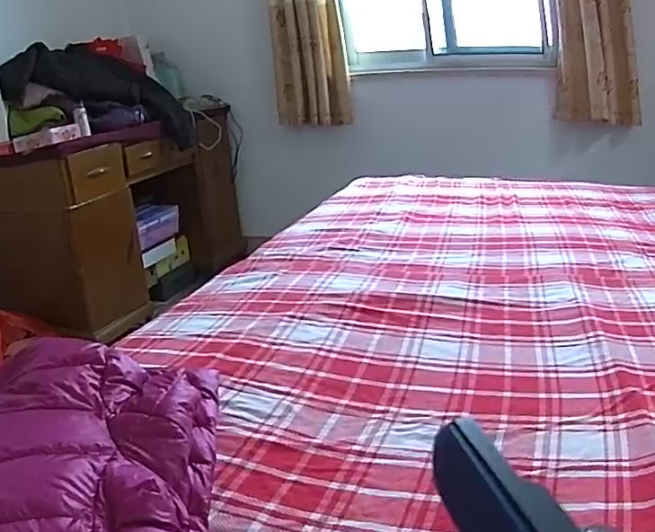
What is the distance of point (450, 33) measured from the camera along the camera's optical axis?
7.415 ft

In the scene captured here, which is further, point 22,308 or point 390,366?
point 22,308

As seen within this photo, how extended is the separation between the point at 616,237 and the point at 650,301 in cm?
31.3

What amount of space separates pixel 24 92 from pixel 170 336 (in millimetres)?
1634

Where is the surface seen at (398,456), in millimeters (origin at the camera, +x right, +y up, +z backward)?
(70, -171, -483)

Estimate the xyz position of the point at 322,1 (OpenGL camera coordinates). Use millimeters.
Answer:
(22, 1163, -2271)

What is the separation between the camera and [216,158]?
8.396ft

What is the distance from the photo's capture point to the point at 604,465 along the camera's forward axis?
0.439m

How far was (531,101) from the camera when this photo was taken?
7.181 ft

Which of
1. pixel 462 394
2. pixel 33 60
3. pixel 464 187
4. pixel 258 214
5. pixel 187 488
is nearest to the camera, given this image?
pixel 187 488

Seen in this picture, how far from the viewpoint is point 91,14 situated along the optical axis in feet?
7.838

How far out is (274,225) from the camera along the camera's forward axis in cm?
279.8

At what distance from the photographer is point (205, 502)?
379 mm

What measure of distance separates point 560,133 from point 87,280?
1.979m

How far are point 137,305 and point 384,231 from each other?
1.286 meters

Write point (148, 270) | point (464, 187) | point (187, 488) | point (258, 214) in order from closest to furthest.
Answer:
point (187, 488) < point (464, 187) < point (148, 270) < point (258, 214)

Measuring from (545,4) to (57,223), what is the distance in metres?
2.134

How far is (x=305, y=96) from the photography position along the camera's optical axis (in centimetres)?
240.8

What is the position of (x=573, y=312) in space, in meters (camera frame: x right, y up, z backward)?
(0.350, -0.063, -0.725)

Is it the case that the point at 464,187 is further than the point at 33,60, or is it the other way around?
the point at 33,60

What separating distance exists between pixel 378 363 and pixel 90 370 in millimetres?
327

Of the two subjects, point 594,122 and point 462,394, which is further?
point 594,122

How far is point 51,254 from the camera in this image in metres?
1.797
